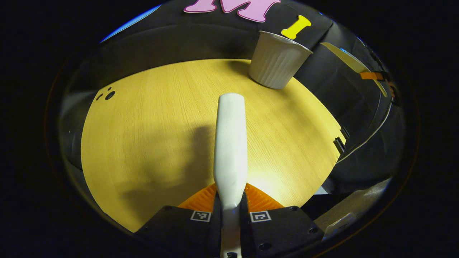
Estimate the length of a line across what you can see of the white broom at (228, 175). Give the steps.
Actual span ≈ 3.4 cm
Opposite edges: (213, 175), (247, 175)
Span in the image = 247 - 213 = 34 px
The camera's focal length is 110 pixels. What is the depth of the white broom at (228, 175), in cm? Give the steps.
Depth = focal length × actual span / span in the image = 110 × 3.4 / 34 = 11.0 cm
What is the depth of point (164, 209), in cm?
6.1
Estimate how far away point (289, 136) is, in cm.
28.7
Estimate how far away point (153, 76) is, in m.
0.30
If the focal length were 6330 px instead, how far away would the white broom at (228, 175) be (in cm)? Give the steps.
Depth = focal length × actual span / span in the image = 6330 × 3.4 / 34 = 633.0 cm
